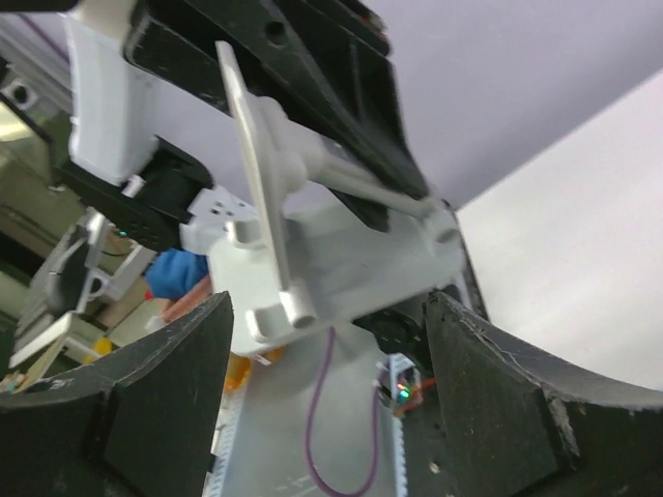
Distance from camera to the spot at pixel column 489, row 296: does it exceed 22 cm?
Yes.
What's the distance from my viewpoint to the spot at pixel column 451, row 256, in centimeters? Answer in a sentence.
The spot at pixel column 451, row 256 sits 20.6 cm from the camera.
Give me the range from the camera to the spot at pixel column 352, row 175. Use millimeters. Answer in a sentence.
The distance between the lens and the spot at pixel column 352, row 175 is 176 mm.
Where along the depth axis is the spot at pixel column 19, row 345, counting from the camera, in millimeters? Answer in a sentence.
Seen from the camera, the spot at pixel column 19, row 345 lies at a depth of 688 mm.
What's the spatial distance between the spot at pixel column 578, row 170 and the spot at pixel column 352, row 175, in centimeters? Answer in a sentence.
Between the spot at pixel column 578, row 170 and the spot at pixel column 352, row 175, the distance is 49.1 cm.
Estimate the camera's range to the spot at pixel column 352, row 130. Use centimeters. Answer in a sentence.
The z-distance from the camera to the spot at pixel column 352, row 130 is 17.3 cm.
